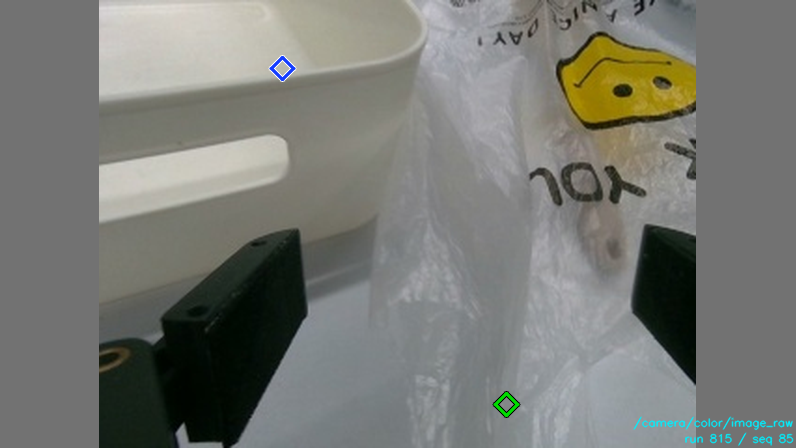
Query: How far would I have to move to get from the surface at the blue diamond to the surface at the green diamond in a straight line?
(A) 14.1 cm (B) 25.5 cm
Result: (B) 25.5 cm
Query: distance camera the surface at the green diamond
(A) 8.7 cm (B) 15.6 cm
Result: (B) 15.6 cm
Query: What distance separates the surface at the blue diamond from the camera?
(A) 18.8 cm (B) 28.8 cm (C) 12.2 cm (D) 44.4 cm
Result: (B) 28.8 cm
